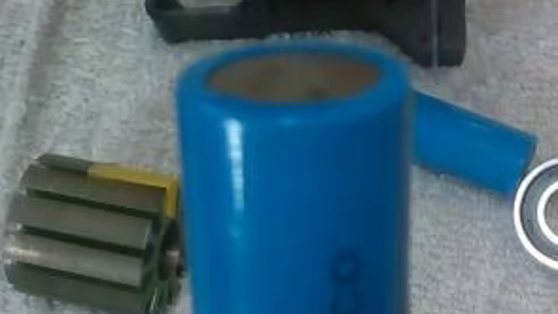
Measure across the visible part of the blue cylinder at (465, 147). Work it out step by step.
True size ~ 1.6 cm
Endpoints: (455, 174), (478, 116)
Size in pixels = sqrt((478 - 455)**2 + (174 - 116)**2) = 62 px
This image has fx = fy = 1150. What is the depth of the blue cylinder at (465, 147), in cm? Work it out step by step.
Distance from the camera = focal length * true size / size in pixels = 1150 * 1.6 / 62 = 29.7 cm
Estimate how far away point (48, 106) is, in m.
0.336
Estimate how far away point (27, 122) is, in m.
0.336
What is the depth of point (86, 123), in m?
0.333
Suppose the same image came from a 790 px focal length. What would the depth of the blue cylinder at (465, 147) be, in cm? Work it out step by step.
Distance from the camera = focal length * true size / size in pixels = 790 * 1.6 / 62 = 20.4 cm
